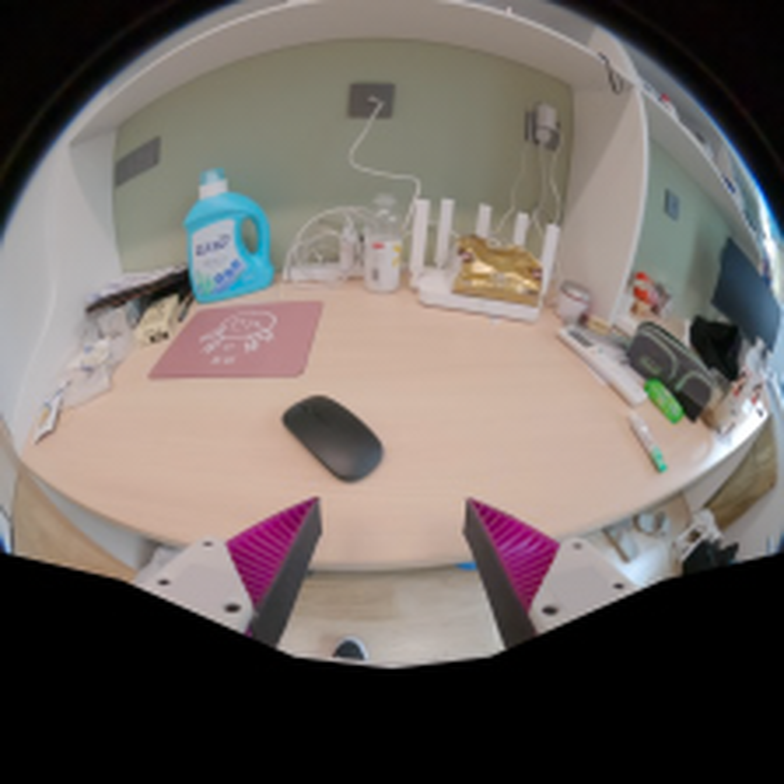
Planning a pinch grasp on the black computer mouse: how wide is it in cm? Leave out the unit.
5.0
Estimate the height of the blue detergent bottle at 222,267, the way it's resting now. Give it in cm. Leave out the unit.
25.1
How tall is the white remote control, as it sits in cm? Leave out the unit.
2.1
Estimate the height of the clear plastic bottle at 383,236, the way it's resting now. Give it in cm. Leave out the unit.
17.2
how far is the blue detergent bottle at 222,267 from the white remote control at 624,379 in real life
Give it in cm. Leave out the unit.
73.0
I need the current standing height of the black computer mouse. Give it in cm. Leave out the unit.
2.0
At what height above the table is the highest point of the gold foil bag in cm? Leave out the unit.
11.4
